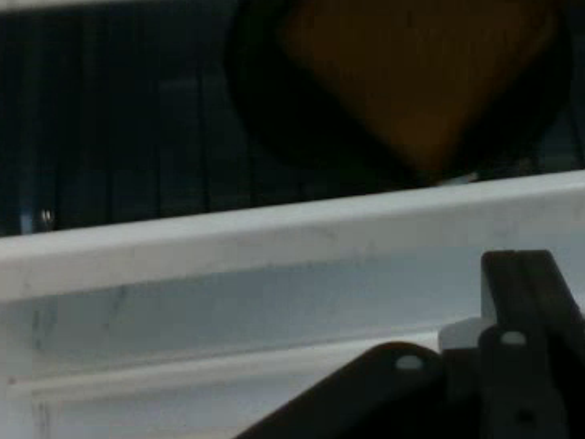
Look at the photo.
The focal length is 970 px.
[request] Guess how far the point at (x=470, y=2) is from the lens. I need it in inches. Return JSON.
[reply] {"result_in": 15.3}
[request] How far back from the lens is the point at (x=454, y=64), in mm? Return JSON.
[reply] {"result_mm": 399}
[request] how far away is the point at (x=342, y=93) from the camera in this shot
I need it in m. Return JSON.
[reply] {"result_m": 0.412}
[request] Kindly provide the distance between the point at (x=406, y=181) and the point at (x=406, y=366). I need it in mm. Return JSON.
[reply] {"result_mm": 275}
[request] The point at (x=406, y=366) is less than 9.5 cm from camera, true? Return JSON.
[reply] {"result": false}
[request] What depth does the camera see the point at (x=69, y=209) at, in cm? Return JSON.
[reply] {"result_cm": 42.9}
